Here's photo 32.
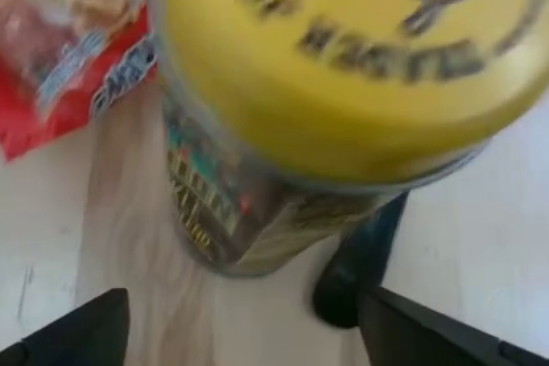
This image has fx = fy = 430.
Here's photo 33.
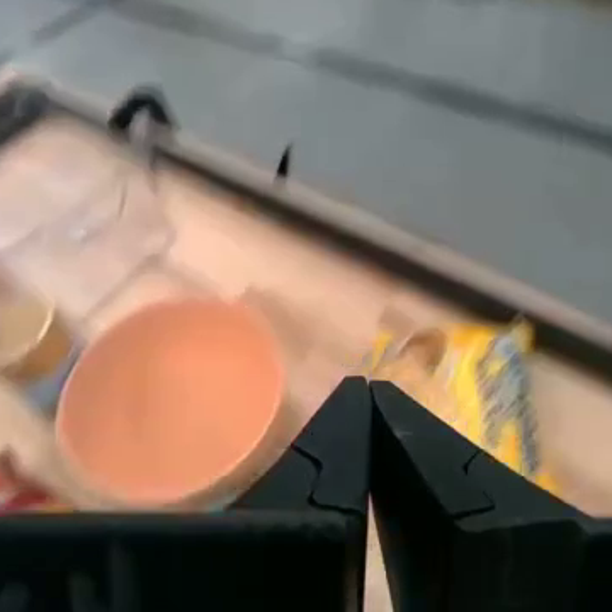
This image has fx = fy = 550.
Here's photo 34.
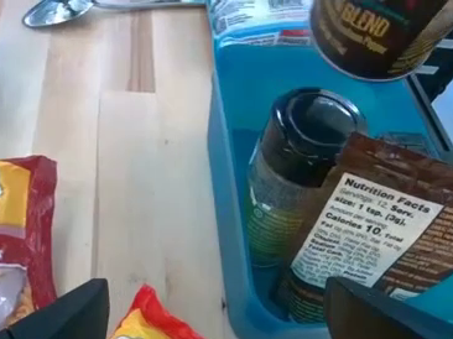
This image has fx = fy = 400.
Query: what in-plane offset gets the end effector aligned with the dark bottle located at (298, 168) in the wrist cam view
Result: Go 39 millimetres right and 19 millimetres up.
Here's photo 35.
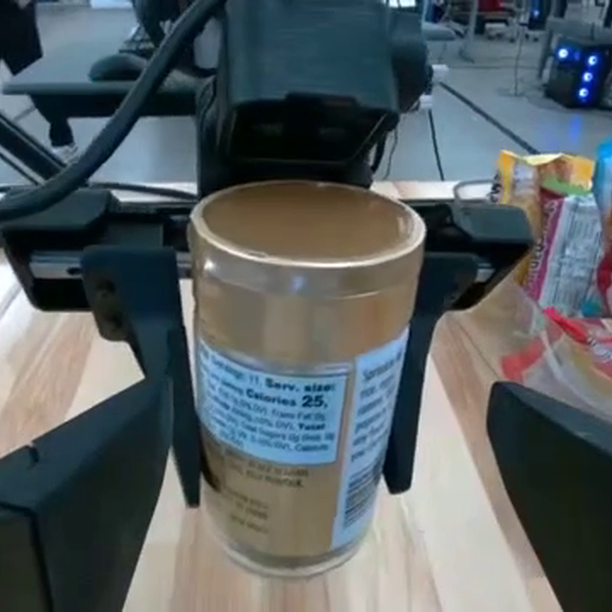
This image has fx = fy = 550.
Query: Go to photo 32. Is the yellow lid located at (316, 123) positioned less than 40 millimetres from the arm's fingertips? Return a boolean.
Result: false
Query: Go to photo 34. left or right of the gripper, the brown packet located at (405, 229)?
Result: right
